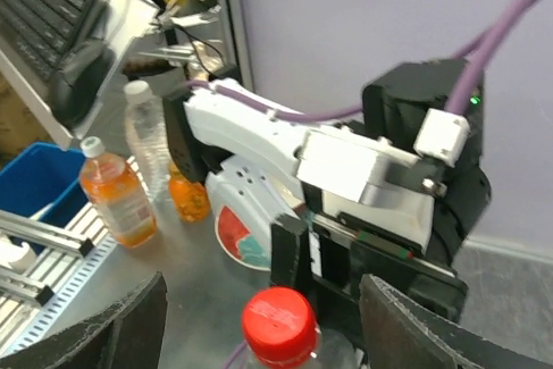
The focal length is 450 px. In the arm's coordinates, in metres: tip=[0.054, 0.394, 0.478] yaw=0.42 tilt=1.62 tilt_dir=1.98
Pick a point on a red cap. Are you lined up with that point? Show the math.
Red cap: at (279, 325)
Where the gripper would land if lowered vertically: (270, 337)
Error right in the picture ~ 0.003 m
Error up in the picture ~ 0.005 m
Picture right, in the arm's axes = (cos(yaw), sin(yaw)) = (cos(0.42), sin(0.42)) = (0.913, 0.408)
Picture up, in the arm's axes = (-sin(yaw), cos(yaw)) = (-0.408, 0.913)
Move = error right * picture right + error up * picture up = 0.003 * (0.913, 0.408) + 0.005 * (-0.408, 0.913) = (0.001, 0.006) m
Target = tip + move = (0.054, 0.394) + (0.001, 0.006) = (0.055, 0.400) m
Length of the move = sqrt(0.001**2 + 0.006**2) = 0.006 m
Lined up (within 0.02 m)? 0.006 < 0.02, so yes
